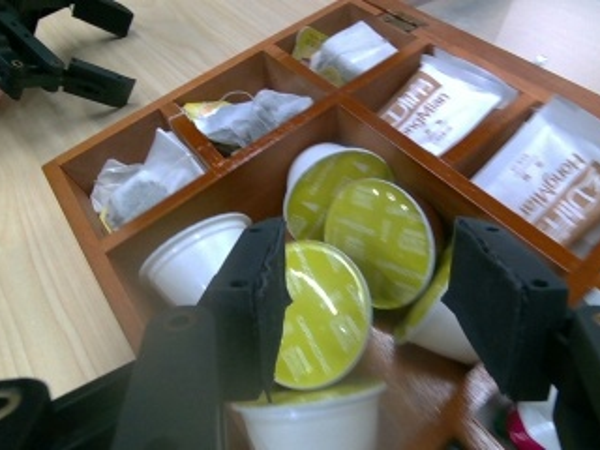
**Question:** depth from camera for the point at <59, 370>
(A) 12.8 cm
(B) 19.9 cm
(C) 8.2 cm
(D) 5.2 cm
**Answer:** B

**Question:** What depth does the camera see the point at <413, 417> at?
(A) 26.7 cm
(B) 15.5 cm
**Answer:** B

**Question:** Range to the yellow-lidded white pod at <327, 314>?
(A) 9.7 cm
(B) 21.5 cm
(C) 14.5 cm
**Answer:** C

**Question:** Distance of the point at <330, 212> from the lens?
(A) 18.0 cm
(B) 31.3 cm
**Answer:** A

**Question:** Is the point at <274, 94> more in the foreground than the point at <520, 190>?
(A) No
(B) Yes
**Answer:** A

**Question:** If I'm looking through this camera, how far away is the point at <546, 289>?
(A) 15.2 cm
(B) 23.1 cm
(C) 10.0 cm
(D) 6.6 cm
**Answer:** D

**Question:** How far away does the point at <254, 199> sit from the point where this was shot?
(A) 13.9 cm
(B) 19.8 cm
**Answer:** B

